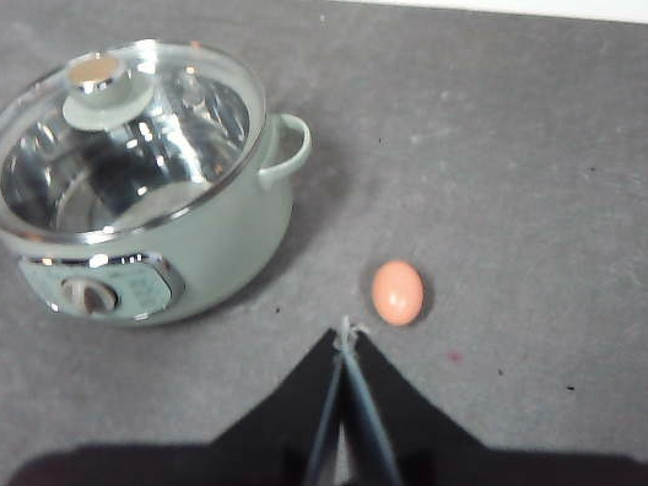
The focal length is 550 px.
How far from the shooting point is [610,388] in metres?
0.412

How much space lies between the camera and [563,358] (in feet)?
1.411

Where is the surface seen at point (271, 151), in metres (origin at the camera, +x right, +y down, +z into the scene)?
(-0.042, -0.074, 0.448)

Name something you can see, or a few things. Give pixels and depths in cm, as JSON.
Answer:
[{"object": "pot", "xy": [211, 242], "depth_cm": 42.5}]

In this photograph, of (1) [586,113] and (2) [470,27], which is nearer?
(1) [586,113]

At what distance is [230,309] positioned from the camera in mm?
497

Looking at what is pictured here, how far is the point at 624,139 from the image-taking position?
56.0cm

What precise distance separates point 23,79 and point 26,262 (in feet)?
1.454

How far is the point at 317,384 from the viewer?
0.324ft

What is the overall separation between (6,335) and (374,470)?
51.1cm

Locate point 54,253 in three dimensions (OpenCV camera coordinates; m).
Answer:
(-0.189, 0.007, 0.401)

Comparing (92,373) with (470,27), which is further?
(470,27)

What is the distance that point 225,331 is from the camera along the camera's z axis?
0.484 meters

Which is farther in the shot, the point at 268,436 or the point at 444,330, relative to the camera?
the point at 444,330

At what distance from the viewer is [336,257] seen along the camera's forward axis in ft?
1.699

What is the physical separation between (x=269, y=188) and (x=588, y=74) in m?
0.423

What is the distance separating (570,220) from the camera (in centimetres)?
50.9

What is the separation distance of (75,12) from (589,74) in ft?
2.394
